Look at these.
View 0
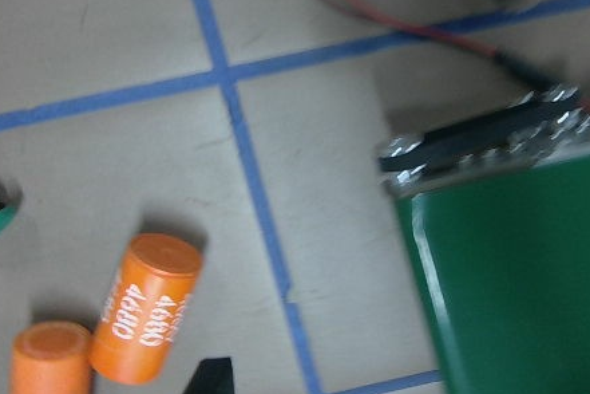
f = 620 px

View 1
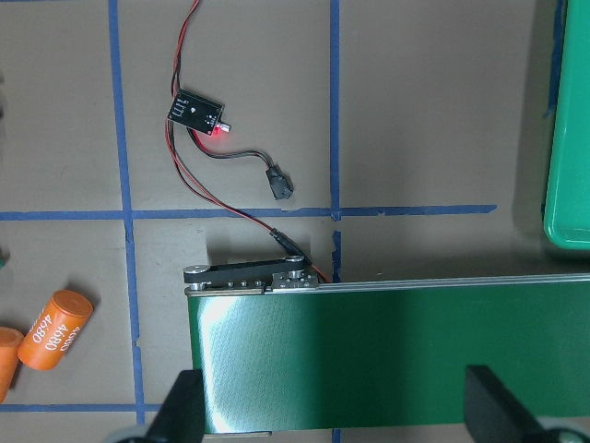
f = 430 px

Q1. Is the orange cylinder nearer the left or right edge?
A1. left

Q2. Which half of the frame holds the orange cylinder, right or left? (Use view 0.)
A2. left

